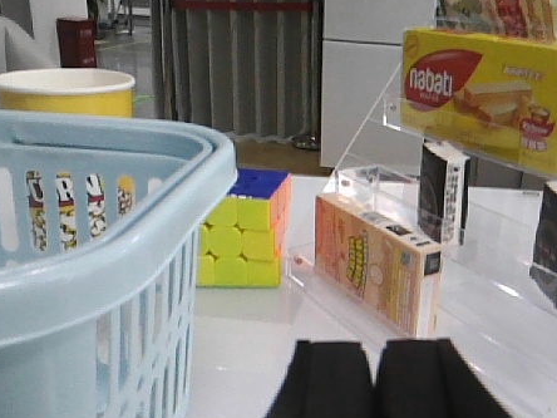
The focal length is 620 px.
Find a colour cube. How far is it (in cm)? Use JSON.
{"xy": [242, 236], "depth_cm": 56.3}
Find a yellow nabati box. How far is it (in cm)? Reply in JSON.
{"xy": [518, 101], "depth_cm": 48.0}
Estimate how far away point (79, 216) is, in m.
0.389
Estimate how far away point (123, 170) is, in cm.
37.8
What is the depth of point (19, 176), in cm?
38.3
